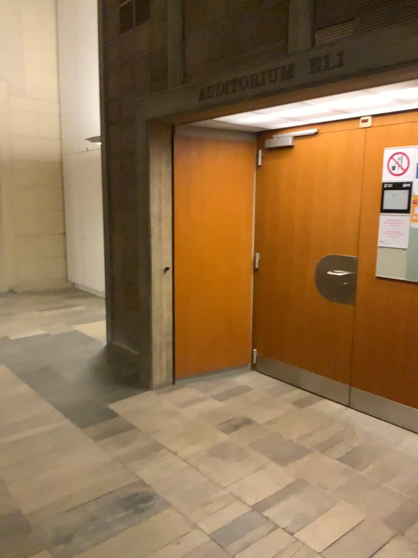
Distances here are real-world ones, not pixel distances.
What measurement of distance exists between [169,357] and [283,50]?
2.42 m

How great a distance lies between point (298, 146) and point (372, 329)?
1516 millimetres

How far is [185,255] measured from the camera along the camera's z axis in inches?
150

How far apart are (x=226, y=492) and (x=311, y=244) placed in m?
1.97

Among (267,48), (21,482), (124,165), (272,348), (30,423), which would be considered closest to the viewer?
(21,482)

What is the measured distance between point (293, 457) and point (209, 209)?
2026mm

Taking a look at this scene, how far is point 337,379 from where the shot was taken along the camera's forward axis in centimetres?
357

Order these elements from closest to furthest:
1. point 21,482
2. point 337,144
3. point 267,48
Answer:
point 21,482
point 267,48
point 337,144

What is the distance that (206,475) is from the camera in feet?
8.45

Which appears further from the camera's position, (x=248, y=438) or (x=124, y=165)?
(x=124, y=165)

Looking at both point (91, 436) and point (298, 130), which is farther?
point (298, 130)

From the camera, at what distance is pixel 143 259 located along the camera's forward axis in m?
3.68

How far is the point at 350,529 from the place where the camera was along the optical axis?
85.4 inches

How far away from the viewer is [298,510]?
2305mm

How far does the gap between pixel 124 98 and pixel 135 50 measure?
0.42 metres

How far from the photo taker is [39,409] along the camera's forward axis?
131 inches

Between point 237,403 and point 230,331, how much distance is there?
79cm

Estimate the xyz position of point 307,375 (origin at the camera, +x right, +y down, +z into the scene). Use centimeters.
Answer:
(81, 83, 380)

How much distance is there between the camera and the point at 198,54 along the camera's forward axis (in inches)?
133

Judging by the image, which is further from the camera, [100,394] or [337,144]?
[100,394]

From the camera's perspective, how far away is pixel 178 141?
12.0 ft

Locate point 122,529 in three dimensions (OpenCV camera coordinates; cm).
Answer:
(-40, 118, 214)

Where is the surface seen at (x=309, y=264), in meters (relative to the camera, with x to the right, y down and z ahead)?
(0.80, -0.07, 3.67)
